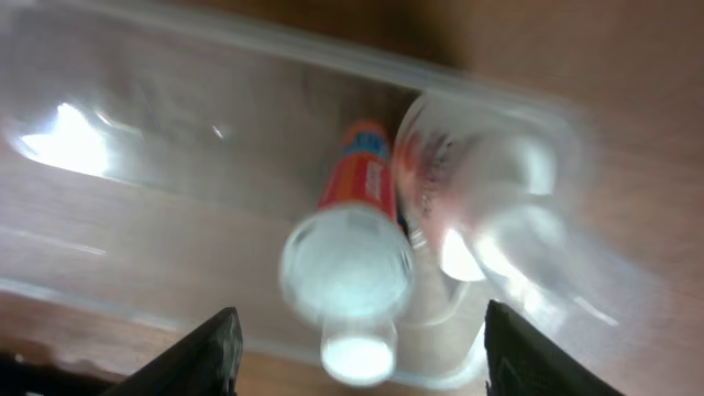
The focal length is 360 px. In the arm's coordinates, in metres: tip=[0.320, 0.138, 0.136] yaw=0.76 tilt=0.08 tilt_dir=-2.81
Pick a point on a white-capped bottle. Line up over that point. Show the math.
White-capped bottle: pixel (347, 270)
Going straight down, the gripper lands at: (349, 315)
Offset right in the picture ≈ -0.001 m
Offset up in the picture ≈ 0.016 m
Picture right, in the arm's axes = (cos(yaw), sin(yaw)) = (cos(0.76), sin(0.76)) = (0.725, 0.689)
Picture up, in the arm's axes = (-sin(yaw), cos(yaw)) = (-0.689, 0.725)
Move = offset right · picture right + offset up · picture up = -0.001 · (0.725, 0.689) + 0.016 · (-0.689, 0.725) = (-0.012, 0.011) m
Goal = tip + move = (0.320, 0.138) + (-0.012, 0.011) = (0.308, 0.149) m
Distance to move = √((-0.012)² + 0.011²) = 0.016 m
Lined up already (within 0.02 m)? 0.016 < 0.02, so yes
